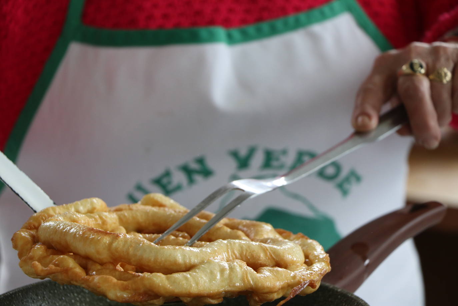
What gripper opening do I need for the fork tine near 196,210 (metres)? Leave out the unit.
0.005
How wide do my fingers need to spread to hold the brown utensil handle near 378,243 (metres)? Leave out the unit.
0.032
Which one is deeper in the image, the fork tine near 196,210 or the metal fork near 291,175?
metal fork
